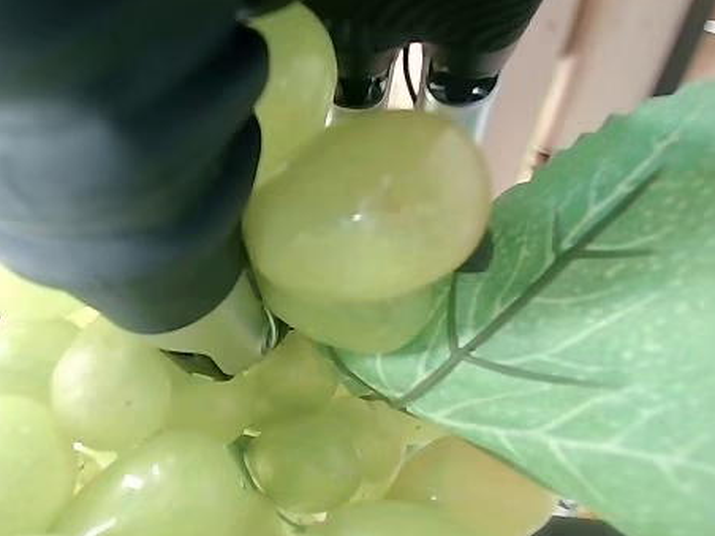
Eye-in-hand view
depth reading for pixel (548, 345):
8.6 centimetres
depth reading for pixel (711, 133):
9.1 centimetres
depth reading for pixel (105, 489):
7.5 centimetres
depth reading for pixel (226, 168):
6.7 centimetres
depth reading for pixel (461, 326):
9.2 centimetres
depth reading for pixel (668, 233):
8.7 centimetres
